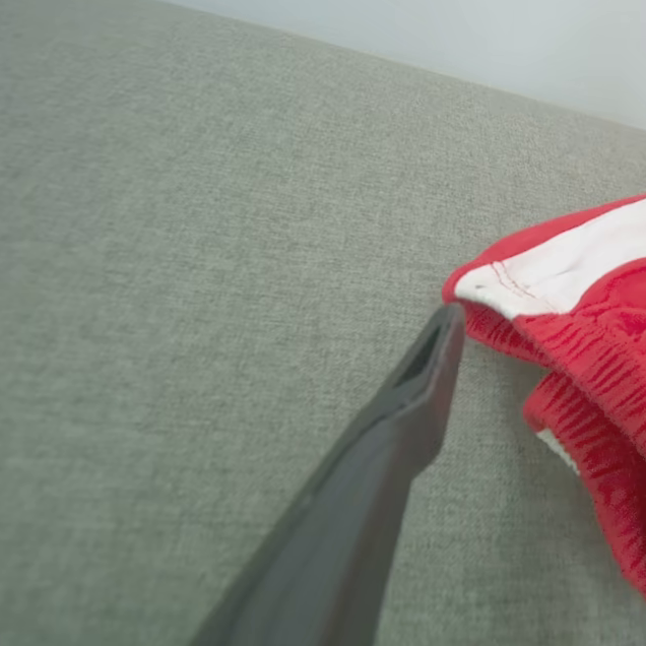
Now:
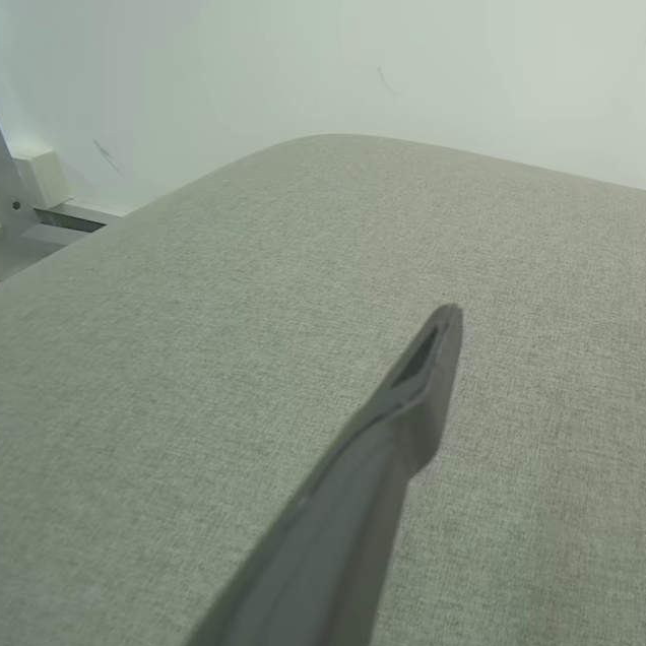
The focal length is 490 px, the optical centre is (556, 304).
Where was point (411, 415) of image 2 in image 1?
on the gripper
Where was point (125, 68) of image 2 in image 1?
out of view
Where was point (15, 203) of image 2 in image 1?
out of view
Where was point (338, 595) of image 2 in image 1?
on the gripper
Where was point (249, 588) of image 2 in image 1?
on the gripper
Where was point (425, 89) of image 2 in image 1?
out of view
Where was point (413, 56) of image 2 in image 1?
out of view
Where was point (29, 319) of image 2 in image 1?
out of view
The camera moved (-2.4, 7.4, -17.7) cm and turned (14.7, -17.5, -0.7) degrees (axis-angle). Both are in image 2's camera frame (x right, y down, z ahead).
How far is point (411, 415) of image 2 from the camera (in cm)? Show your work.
Match in image 1: it moves with the camera, so can't triangulate
Depth by eye ≈ 8.1 cm
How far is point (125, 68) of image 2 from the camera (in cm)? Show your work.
Match in image 1: out of view, so can't triangulate
Depth by eye ≈ 63.6 cm
